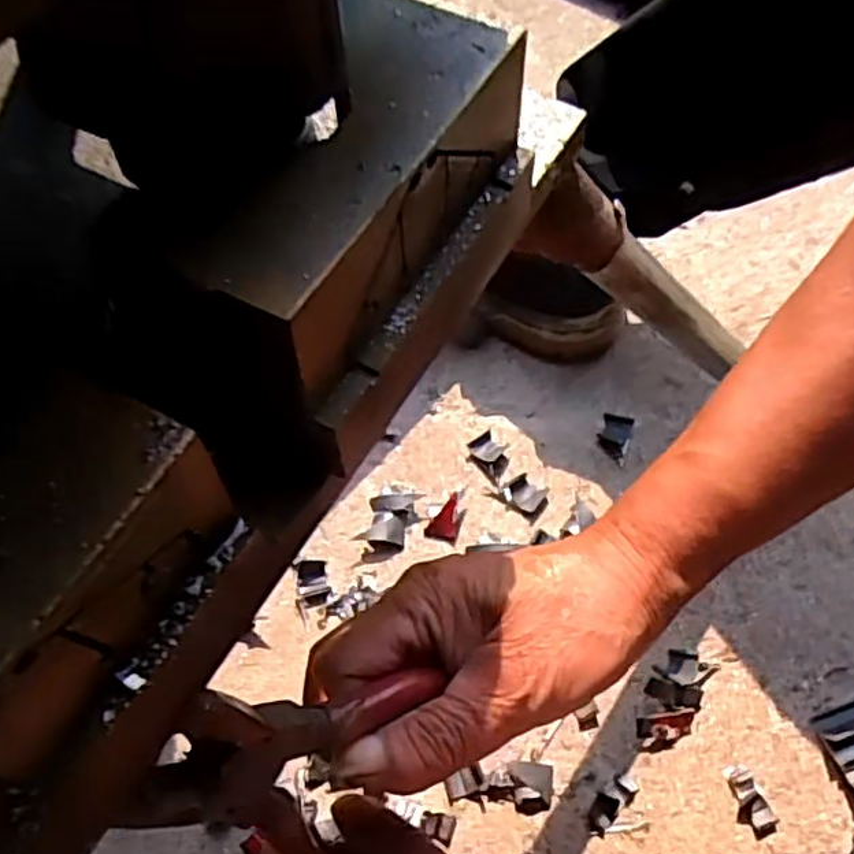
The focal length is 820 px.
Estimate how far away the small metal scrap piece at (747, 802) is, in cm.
48.5
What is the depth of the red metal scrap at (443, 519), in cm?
56.5
